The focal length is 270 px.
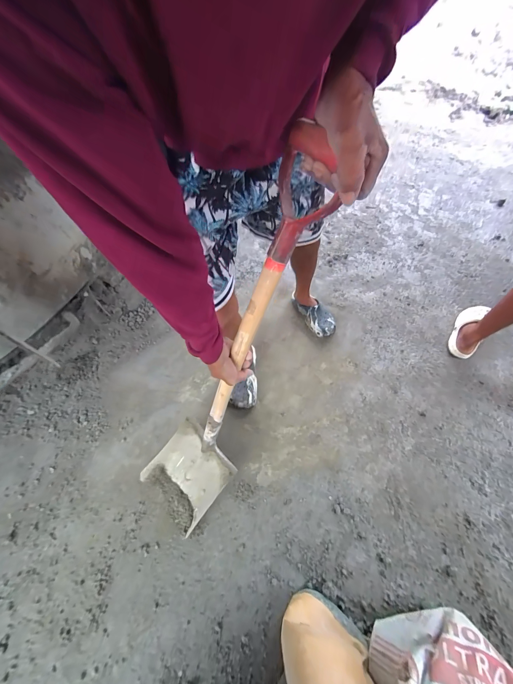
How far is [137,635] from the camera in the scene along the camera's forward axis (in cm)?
71.2

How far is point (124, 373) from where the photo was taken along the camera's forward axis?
105.1 cm

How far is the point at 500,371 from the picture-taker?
1031 millimetres

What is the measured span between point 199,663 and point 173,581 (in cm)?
18.6

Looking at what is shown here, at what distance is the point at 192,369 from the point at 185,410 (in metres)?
0.171

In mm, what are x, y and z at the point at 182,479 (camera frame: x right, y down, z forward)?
(-237, 442, 851)

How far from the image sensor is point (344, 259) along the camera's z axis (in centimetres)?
136.9

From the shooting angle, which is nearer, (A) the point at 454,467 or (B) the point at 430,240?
(A) the point at 454,467

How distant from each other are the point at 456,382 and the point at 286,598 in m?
0.941

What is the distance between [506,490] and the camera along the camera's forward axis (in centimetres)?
85.1

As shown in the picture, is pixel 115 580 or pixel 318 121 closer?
pixel 318 121

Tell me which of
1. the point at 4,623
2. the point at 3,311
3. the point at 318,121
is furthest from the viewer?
the point at 4,623

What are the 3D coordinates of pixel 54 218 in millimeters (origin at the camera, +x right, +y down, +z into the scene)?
(-395, -242, 520)

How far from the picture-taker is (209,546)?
0.790 meters

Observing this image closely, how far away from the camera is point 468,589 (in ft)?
2.462

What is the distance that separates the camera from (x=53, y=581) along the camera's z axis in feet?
2.533

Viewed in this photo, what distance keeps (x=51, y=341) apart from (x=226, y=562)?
0.758m

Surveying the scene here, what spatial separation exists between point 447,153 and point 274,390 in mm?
2186

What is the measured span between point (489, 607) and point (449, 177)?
2.150 m

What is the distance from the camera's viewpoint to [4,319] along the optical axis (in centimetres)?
50.7

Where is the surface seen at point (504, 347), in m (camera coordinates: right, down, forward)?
(0.997, 0.023, 1.069)

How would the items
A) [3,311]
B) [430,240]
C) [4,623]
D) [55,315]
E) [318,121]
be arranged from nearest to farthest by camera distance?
[318,121], [3,311], [55,315], [4,623], [430,240]

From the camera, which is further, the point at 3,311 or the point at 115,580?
the point at 115,580
